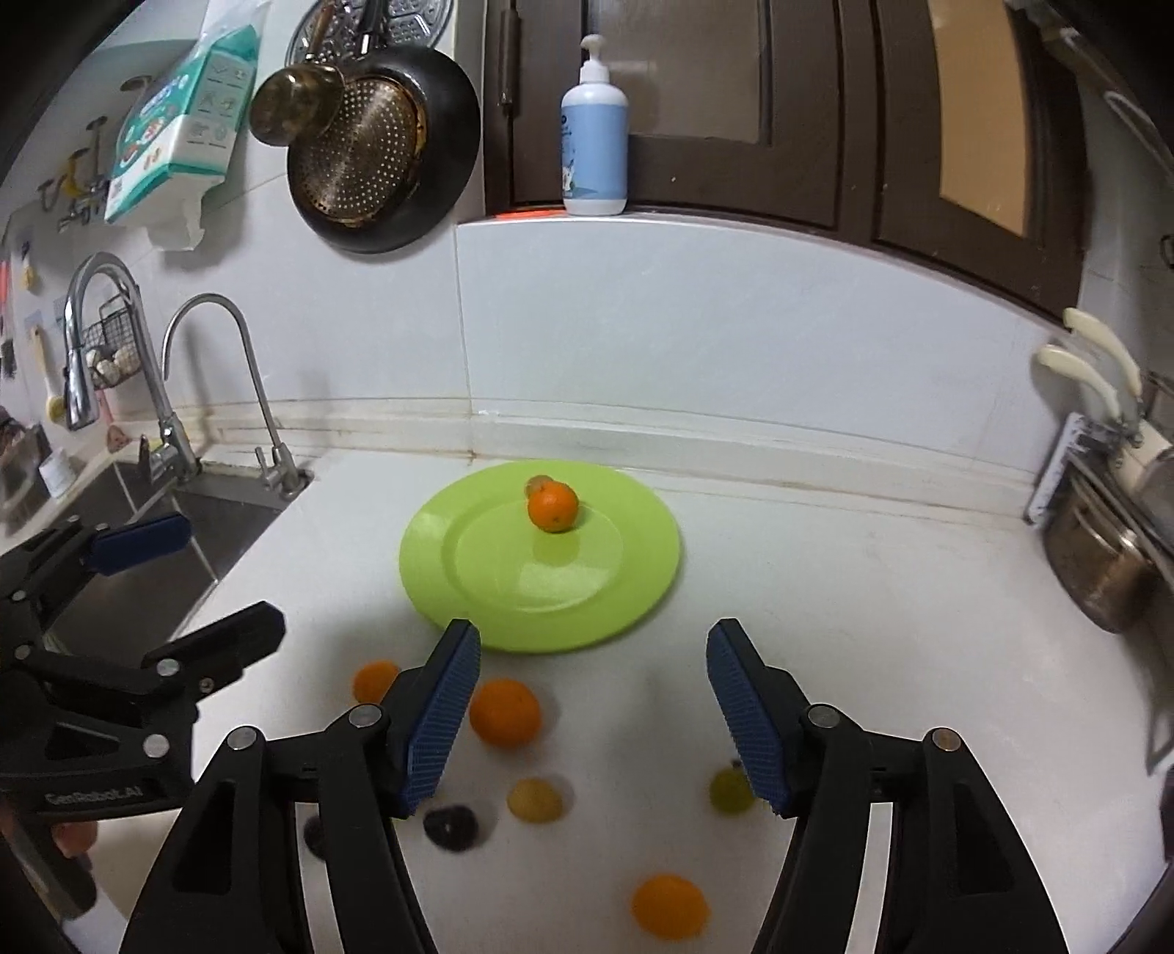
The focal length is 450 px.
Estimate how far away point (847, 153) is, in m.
0.293
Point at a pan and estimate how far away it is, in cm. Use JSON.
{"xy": [376, 180], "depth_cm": 28.9}
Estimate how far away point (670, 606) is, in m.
0.317
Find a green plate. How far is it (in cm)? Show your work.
Position in the image: (536, 591)
Endpoints: (400, 556), (679, 556)
Apparent size = 679 - 400 = 279 px
True size: about 21.3 cm
Distance from the camera = focal length * true size / apparent size = 450 * 21.3 / 279 = 34.4 cm
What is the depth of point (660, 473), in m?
0.456
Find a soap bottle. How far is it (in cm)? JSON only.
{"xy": [585, 170], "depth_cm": 31.4}
